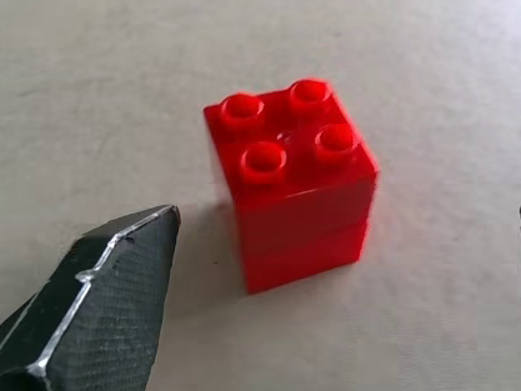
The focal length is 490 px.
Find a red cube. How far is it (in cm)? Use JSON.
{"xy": [291, 181], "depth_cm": 10.0}
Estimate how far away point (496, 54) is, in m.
0.183
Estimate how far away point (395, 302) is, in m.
0.120
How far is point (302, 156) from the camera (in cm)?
10.4
